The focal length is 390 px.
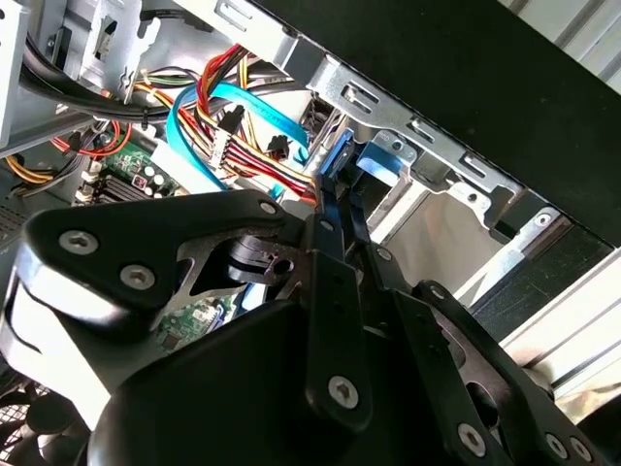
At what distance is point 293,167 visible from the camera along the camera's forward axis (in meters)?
0.22

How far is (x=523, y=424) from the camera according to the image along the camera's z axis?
8.5cm

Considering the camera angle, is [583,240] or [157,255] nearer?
[157,255]

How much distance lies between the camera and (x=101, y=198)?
323mm

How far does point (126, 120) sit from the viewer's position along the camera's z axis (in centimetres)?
24.8

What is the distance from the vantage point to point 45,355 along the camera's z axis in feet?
0.24

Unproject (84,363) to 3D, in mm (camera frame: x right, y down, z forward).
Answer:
(-38, 22, 64)

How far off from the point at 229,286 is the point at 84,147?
24.0cm

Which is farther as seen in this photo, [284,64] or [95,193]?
[95,193]

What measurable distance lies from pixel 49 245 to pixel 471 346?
10.2 cm

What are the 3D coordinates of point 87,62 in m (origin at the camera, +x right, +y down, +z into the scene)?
(-0.137, -0.104, 0.234)

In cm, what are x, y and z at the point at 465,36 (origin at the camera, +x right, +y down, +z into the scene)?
(4.4, -5.5, 10.7)

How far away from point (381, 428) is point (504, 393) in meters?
0.04

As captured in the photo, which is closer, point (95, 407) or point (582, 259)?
point (95, 407)

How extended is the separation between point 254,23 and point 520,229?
116mm

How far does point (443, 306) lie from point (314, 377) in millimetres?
64

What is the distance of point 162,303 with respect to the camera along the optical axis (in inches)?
2.75

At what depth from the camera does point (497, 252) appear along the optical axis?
5.74 inches

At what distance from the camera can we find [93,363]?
6.4cm

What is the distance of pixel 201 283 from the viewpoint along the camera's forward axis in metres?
0.10

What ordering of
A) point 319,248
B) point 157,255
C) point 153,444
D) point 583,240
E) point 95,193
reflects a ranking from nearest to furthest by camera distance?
point 153,444 < point 157,255 < point 319,248 < point 583,240 < point 95,193

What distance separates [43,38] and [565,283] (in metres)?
0.34

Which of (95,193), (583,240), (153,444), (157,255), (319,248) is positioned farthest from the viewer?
(95,193)
